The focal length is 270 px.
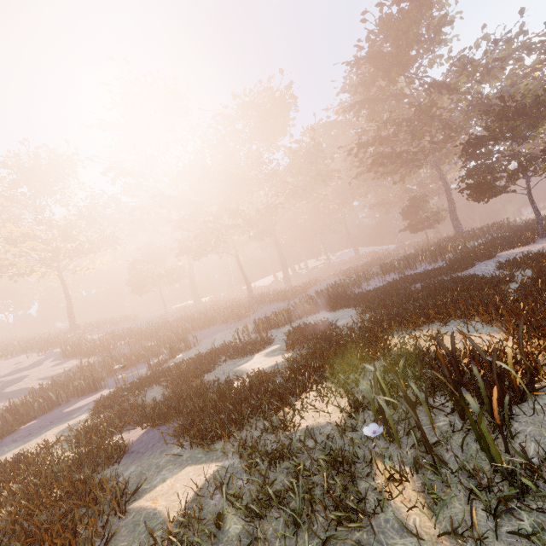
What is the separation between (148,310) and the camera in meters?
75.5

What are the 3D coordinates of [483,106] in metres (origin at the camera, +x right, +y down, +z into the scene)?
(18.62, -14.77, 24.17)

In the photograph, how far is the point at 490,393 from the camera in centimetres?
437

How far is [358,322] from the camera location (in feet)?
39.5

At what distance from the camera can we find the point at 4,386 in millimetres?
22844

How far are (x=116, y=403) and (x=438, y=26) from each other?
43144mm

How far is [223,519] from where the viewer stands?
378 cm

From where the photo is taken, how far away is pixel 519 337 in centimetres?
425

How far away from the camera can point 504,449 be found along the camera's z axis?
137 inches

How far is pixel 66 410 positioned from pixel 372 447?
57.9 feet

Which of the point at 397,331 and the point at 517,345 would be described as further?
the point at 397,331

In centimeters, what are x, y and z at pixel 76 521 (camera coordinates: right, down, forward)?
(-337, 427, 468)

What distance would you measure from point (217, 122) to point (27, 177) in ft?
93.3

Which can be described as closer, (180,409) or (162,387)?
(180,409)

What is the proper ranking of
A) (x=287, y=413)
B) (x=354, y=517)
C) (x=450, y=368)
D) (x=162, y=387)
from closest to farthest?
(x=354, y=517) < (x=450, y=368) < (x=287, y=413) < (x=162, y=387)

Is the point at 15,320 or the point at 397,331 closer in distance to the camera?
the point at 397,331

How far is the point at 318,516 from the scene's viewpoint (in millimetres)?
3453

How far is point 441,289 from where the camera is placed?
1184 cm

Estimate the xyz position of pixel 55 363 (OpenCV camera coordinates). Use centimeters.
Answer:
(-2153, 898, 2697)

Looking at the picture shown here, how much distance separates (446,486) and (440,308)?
23.4 ft

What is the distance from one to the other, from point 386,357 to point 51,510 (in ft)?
25.8

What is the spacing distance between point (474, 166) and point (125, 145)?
4963 centimetres

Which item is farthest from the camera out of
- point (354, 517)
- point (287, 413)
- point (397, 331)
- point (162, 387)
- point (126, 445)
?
point (162, 387)
